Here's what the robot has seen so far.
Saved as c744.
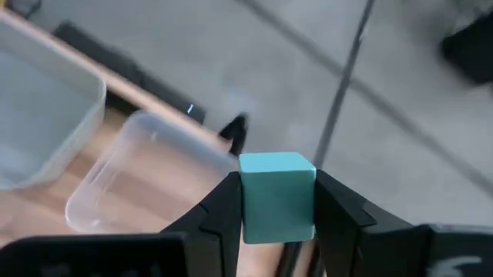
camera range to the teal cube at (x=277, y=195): 9 cm
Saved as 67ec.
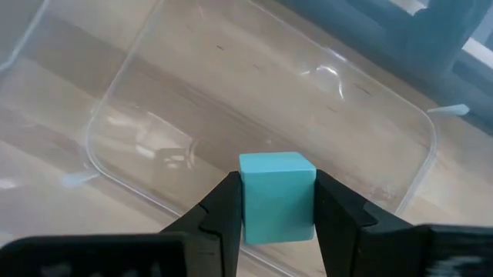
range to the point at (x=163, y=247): 4 cm
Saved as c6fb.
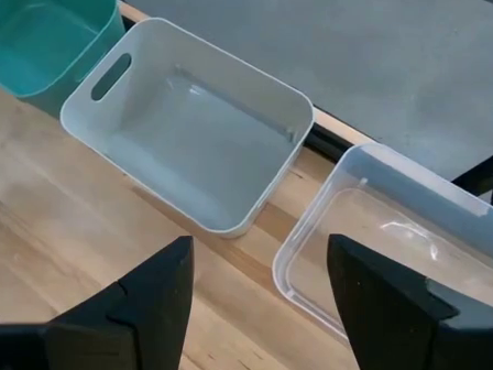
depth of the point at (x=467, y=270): 33 cm
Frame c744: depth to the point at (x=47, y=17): 111 cm
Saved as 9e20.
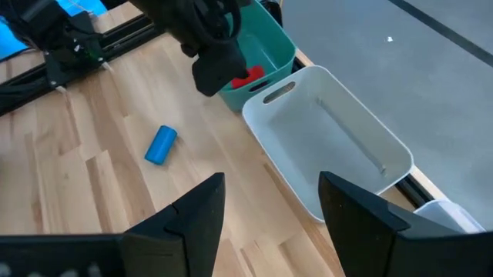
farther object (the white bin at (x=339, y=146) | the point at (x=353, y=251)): the white bin at (x=339, y=146)
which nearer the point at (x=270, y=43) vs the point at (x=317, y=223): the point at (x=317, y=223)
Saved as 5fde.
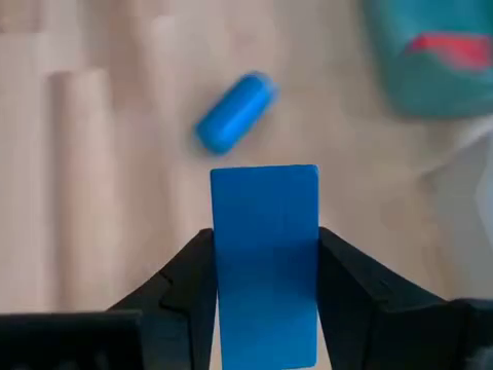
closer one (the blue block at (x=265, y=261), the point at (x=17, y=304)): the blue block at (x=265, y=261)
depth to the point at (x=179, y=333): 6 cm
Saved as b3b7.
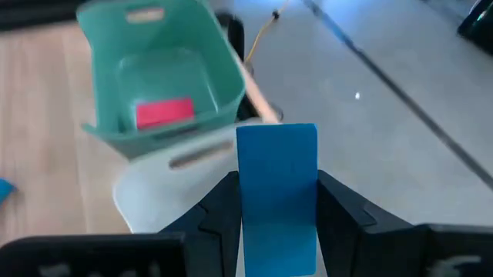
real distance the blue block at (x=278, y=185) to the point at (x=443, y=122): 184 cm
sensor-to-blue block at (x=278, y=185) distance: 9 cm
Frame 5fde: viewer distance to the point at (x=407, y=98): 28 cm
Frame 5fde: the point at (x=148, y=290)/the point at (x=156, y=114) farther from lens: the point at (x=156, y=114)
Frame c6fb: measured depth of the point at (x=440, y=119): 132 cm
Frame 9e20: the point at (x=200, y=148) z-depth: 42 cm
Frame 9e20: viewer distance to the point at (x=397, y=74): 143 cm
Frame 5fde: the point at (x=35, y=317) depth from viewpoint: 3 cm
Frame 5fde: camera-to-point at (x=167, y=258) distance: 23 cm
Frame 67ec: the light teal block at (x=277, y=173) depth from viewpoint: 10 cm
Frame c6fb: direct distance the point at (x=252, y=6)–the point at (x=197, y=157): 135 cm
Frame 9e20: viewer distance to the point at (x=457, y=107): 129 cm
